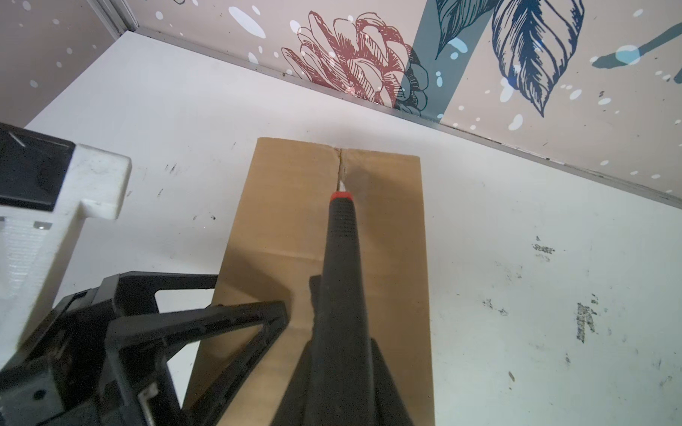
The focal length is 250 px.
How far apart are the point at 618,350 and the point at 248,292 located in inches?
17.51

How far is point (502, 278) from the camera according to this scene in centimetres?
33.8

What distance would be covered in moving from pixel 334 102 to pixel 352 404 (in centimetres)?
43.9

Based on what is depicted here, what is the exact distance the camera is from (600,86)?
0.339 metres

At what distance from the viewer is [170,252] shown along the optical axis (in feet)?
1.050

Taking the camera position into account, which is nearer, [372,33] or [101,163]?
[101,163]

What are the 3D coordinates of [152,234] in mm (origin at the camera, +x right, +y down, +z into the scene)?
(-243, 26, 327)

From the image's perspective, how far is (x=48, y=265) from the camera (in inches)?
4.05

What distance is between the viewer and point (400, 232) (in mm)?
171

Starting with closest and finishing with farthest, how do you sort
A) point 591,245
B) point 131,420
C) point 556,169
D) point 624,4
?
point 131,420
point 624,4
point 591,245
point 556,169

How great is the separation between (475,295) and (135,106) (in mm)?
569

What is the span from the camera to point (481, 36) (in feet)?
1.103

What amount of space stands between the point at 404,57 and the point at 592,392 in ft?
1.555

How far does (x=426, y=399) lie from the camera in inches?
5.47

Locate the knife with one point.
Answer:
(339, 282)

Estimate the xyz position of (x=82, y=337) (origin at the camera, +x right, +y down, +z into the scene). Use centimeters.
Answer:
(-12.2, 5.5, 12.0)

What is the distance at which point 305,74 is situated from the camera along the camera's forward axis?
0.470 m

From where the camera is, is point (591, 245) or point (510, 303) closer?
point (510, 303)
